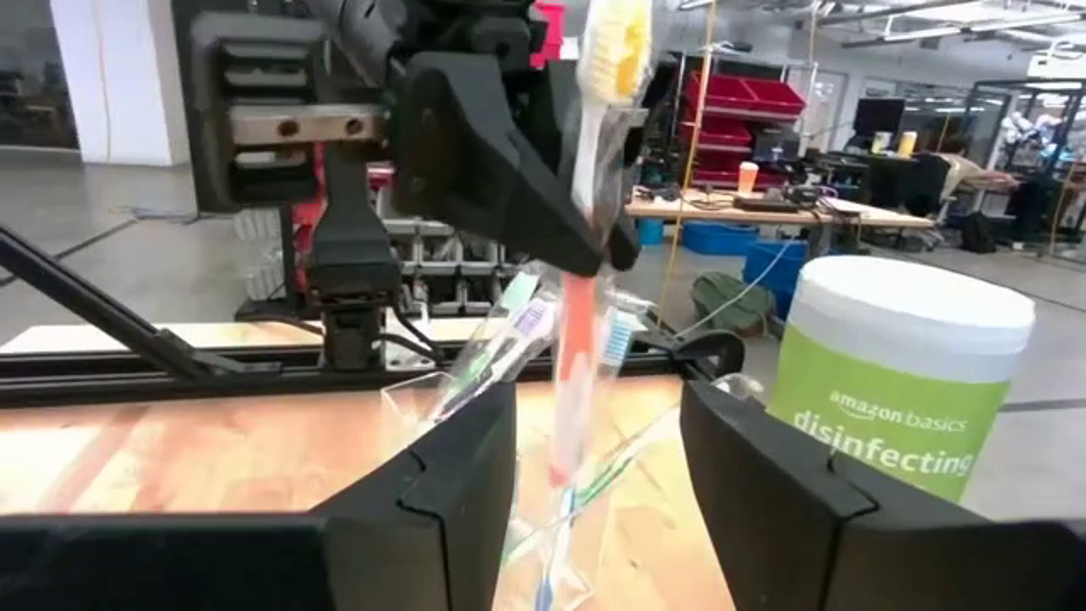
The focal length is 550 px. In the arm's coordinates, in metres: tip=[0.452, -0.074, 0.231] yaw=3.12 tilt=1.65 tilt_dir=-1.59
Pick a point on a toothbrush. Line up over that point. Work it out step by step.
Toothbrush: pixel (613, 65)
Going straight down, the gripper lands: below the image
Gap right in the image ≈ 0.002 m
Gap up in the image ≈ 0.045 m
Image right, in the arm's axes = (cos(yaw), sin(yaw)) = (cos(3.12), sin(3.12)) = (-1.000, 0.022)
Image up, in the arm's axes = (-sin(yaw), cos(yaw)) = (-0.022, -1.000)
Move = gap right × image right + gap up × image up = 0.002 × (-1.000, 0.022) + 0.045 × (-0.022, -1.000) = (-0.003, -0.045) m
New position = tip + move = (0.452, -0.074) + (-0.003, -0.045) = (0.449, -0.119) m
Length of the move = √((-0.003)² + (-0.045)²) = 0.045 m
Already lined up (within 0.02 m)? 0.045 ≥ 0.02, so no
